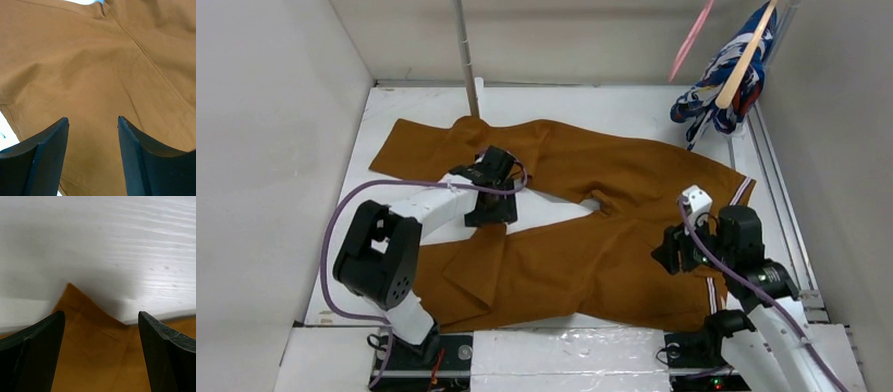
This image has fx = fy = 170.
- Robot, how far are your fingertips from the trousers at column 97, row 350? Answer in a sentence.
- The distance separating the trousers at column 97, row 350 from the fingertips is 0.055 m.
